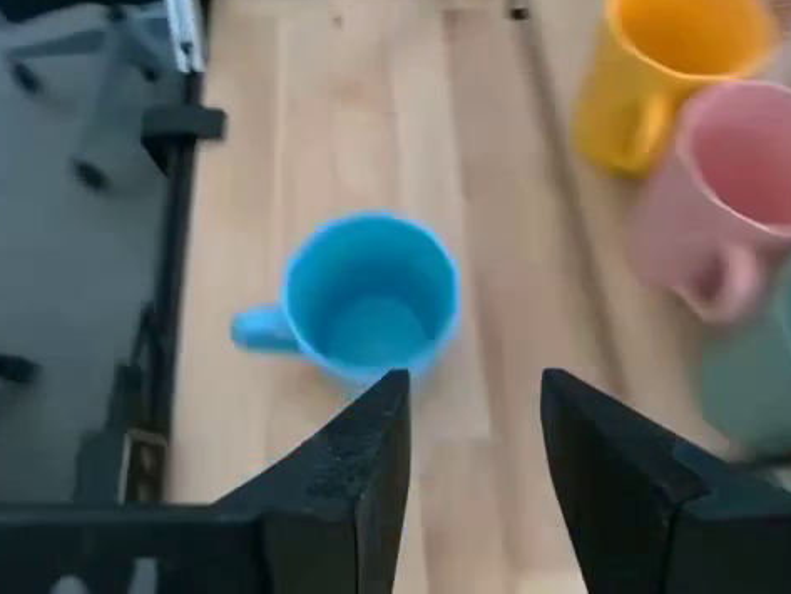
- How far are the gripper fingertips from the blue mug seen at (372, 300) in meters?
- 0.24 m
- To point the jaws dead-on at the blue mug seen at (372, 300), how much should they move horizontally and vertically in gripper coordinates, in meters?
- left by 0.05 m, down by 0.07 m
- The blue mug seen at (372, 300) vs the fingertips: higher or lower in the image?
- higher
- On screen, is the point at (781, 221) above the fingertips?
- yes
